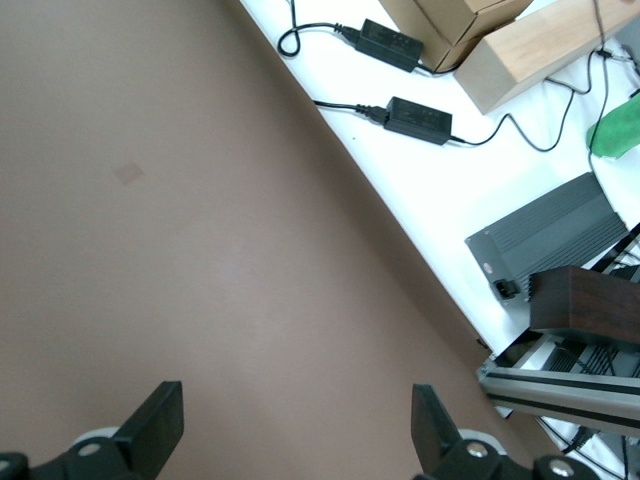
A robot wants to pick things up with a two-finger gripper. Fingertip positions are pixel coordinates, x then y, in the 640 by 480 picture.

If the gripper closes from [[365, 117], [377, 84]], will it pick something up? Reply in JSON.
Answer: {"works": false, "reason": "slips"}

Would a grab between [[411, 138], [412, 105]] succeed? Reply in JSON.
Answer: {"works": true}

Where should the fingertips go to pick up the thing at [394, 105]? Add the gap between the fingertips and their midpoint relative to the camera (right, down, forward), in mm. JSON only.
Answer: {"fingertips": [[420, 147], [426, 103]], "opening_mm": 82, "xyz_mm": [161, -190, 618]}

